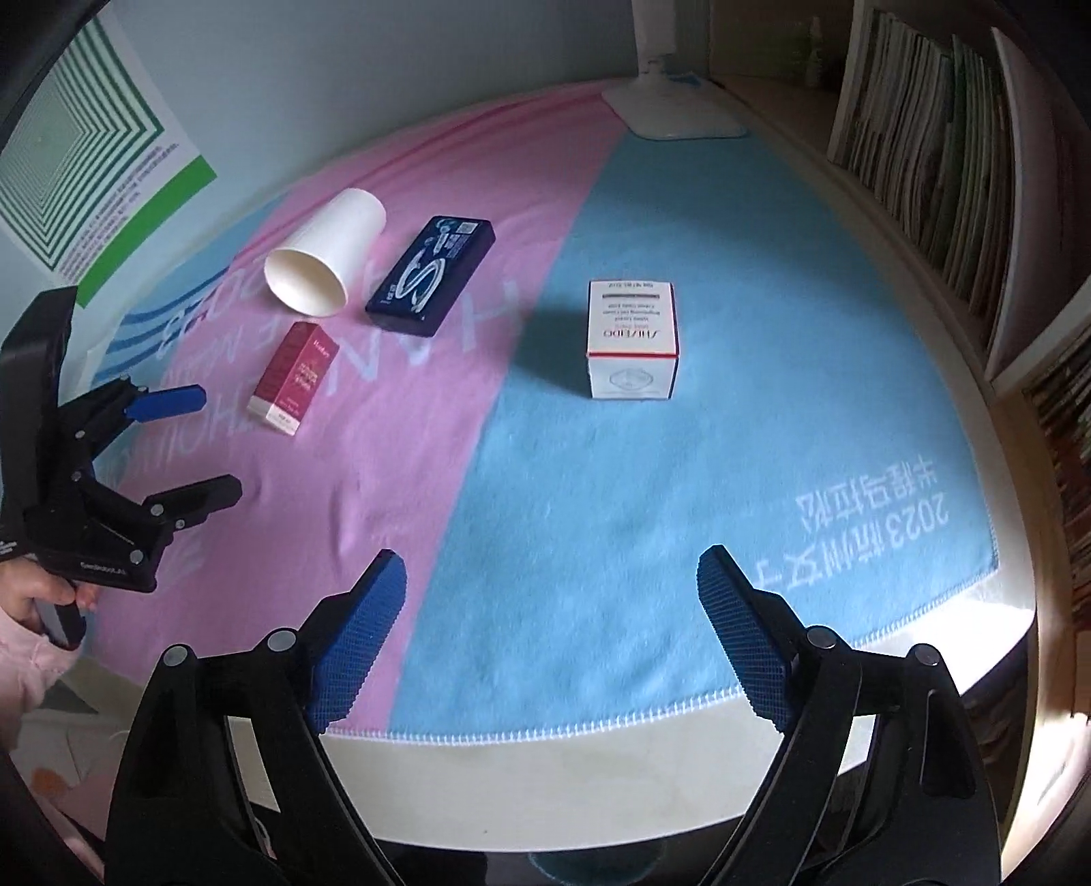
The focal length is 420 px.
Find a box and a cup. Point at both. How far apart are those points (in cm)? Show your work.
Box: at (631, 315), depth ~ 17.5 cm
Cup: at (312, 253), depth ~ 21.2 cm
Difference in the image plane ~ 19.5 cm
Depth difference = 21.2 - 17.5 = 3.7 cm
Distance = sqrt(difference in the image plane**2 + depth difference**2) = sqrt(19.5**2 + 3.7**2) = 19.8 cm
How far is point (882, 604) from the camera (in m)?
0.145
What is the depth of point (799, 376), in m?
0.194
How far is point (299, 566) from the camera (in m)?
0.200
